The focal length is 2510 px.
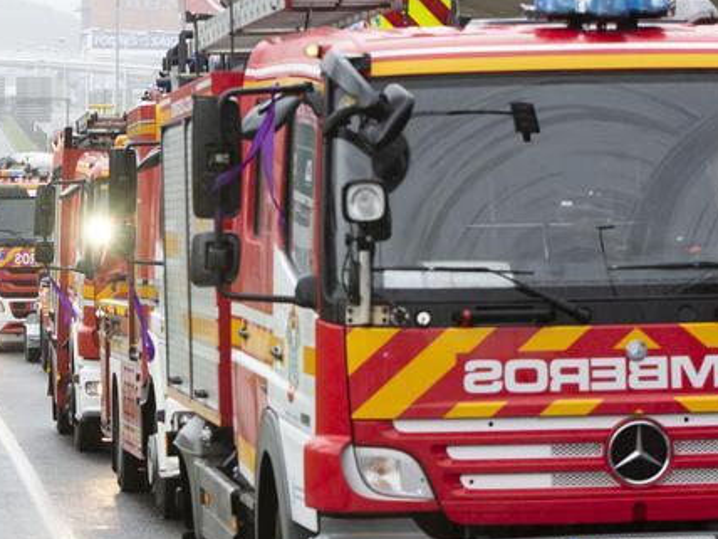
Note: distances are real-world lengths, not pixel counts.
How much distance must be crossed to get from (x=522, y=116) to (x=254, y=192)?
1869 millimetres

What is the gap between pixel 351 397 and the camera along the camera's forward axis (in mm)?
8365

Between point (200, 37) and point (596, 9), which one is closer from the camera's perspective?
point (596, 9)

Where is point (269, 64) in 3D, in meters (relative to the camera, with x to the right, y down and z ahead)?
(-0.38, -0.87, 10.64)

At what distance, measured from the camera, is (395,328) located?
8.33 meters

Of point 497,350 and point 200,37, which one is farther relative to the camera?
point 200,37

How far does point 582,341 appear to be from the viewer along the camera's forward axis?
8318 millimetres

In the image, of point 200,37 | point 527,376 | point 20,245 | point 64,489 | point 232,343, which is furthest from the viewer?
point 20,245

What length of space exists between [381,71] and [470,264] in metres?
0.75

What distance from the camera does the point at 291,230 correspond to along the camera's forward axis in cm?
923

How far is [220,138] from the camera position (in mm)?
9218

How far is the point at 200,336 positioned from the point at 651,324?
13.6ft

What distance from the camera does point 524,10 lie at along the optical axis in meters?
9.38

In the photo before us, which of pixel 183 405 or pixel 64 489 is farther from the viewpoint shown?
pixel 64 489

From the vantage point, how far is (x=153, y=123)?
15.8 meters

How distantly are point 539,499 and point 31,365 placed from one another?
1321 inches

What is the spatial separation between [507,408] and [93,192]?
42.8 ft

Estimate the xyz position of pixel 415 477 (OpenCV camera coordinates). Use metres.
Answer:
(0.19, 0.69, 8.36)

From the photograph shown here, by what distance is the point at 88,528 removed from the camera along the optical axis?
16119 mm

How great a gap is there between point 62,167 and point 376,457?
1648 cm

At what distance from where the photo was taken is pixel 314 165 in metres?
8.75

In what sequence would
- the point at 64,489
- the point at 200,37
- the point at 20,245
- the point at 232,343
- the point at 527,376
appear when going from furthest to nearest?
1. the point at 20,245
2. the point at 64,489
3. the point at 200,37
4. the point at 232,343
5. the point at 527,376

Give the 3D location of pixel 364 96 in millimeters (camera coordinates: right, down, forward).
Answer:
(19, -559, 8128)
